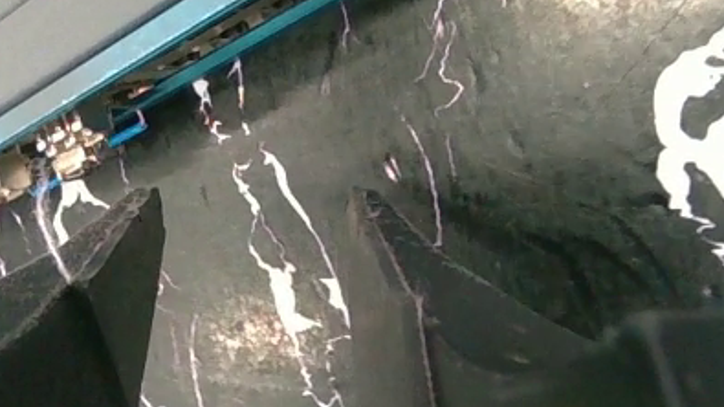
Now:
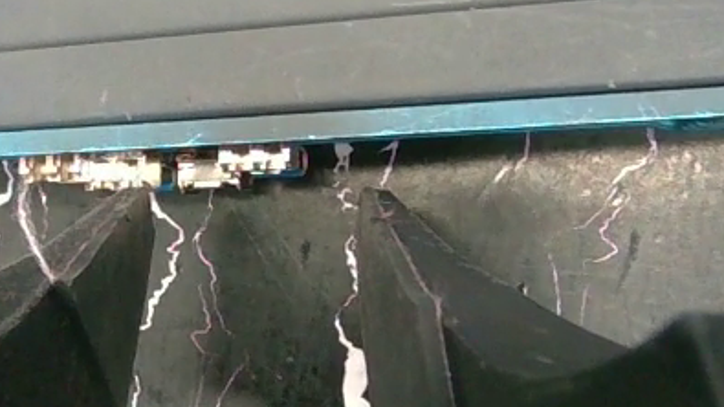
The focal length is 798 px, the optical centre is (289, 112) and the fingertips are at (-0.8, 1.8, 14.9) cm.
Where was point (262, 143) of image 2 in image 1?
[45, 122]
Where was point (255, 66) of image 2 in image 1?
[4, 58]
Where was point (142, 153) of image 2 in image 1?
out of view
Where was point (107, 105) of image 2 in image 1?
out of view
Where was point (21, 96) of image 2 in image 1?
out of view
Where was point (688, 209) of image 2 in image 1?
[515, 16]
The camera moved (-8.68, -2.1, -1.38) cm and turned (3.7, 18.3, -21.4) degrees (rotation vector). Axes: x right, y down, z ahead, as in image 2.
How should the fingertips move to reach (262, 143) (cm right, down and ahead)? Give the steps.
Same point in image 1: (45, 122)
Lens distortion: small
Corrected for the turn = (45, 122) rotated by (-3.7, -18.3, 21.4) degrees = (-263, 21)
Parallax in x = -263 − 262 = -525 px
Pixels from centre = -263 − 289 = -552 px
Depth = (focal length × move right − pixels from centre × move ahead) / parallax = (798 × (-8.68) − (-552) × (-1.38)) / (-525) = (-6926.64 − 761.76) / (-525) = -7688.4 / (-525) = 14.6 cm
Right of the camera = (x − centre x) × depth / focal length = (262 − 289) × 14.6 / 798 = -0.5 cm
Down from the camera = (y − centre y) × depth / focal length = (143 − 112) × 14.6 / 798 = 0.6 cm
From the fingertips = (right, down, depth) − fingertips = (-0.5, 0.6, 14.6) − (-0.8, 1.8, 14.9) = (0.3, -1.2, -0.3) cm
Is that point where the fingertips would close? maybe
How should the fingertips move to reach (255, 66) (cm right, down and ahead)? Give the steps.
Same point in image 1: (4, 58)
Lens distortion: small
Corrected for the turn = (4, 58) rotated by (-3.7, -18.3, 21.4) degrees = (-283, -67)
Parallax in x = -283 − 255 = -538 px
Pixels from centre = -283 − 289 = -572 px
Depth = (focal length × move right − pixels from centre × move ahead) / parallax = (798 × (-8.68) − (-572) × (-1.38)) / (-538) = (-6926.64 − 789.36) / (-538) = -7716 / (-538) = 14.3 cm
Right of the camera = (x − centre x) × depth / focal length = (255 − 289) × 14.3 / 798 = -0.6 cm
Down from the camera = (y − centre y) × depth / focal length = (66 − 112) × 14.3 / 798 = -0.8 cm
From the fingertips = (right, down, depth) − fingertips = (-0.6, -0.8, 14.3) − (-0.8, 1.8, 14.9) = (0.2, -2.6, -0.6) cm
Is that point where the fingertips would close? no
